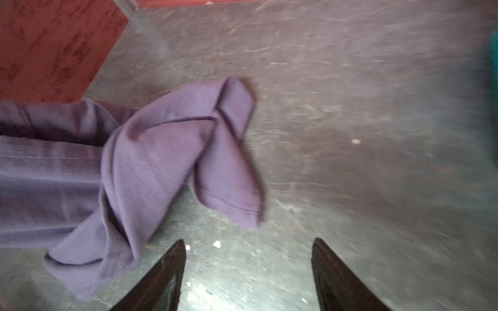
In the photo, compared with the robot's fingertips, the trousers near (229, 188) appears higher.
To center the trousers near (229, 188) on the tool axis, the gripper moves 22 mm left and 72 mm down.
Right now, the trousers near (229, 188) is 161 mm from the gripper tips.
